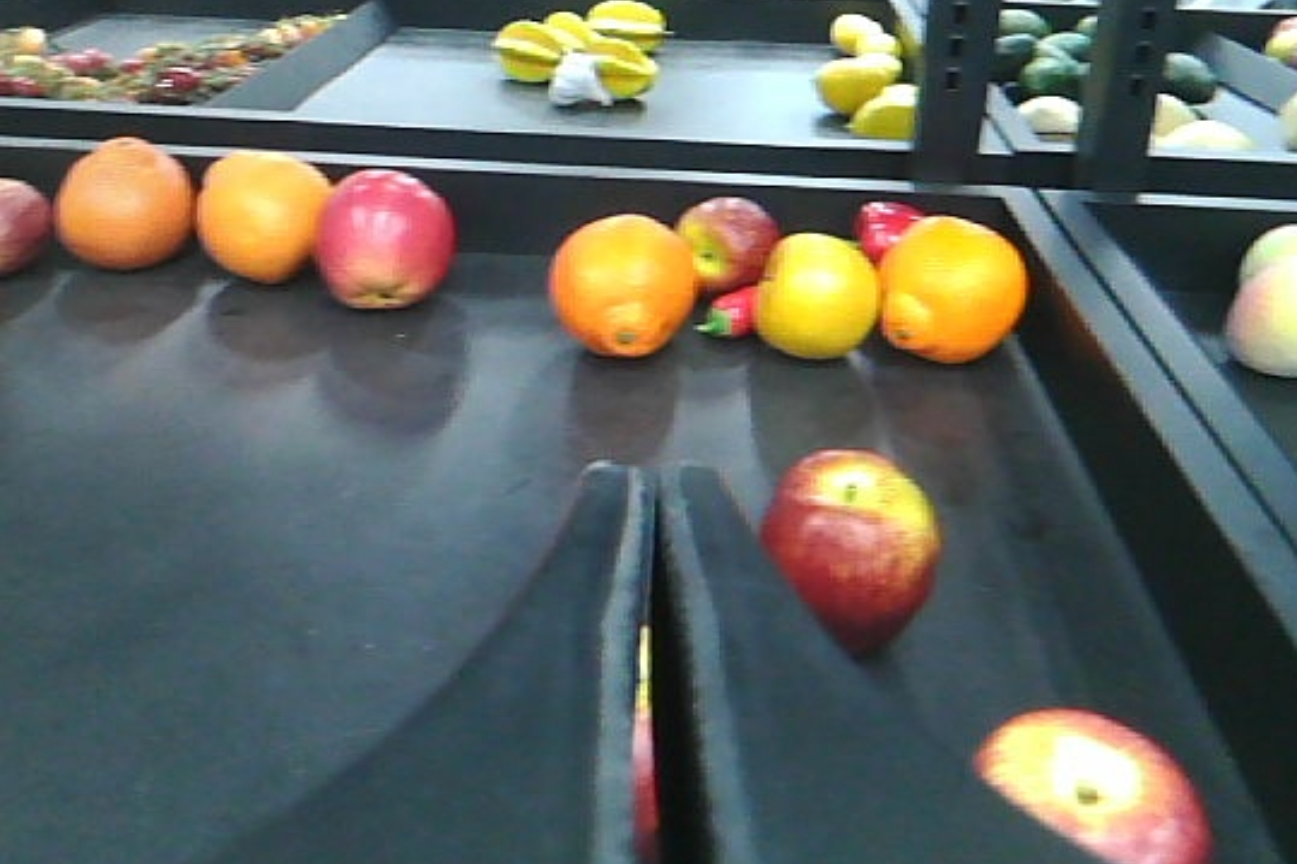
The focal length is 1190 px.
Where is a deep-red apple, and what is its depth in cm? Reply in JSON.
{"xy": [850, 528], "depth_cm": 48.5}
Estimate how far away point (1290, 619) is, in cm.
44.9
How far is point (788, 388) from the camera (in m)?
0.751
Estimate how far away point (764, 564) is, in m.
0.095
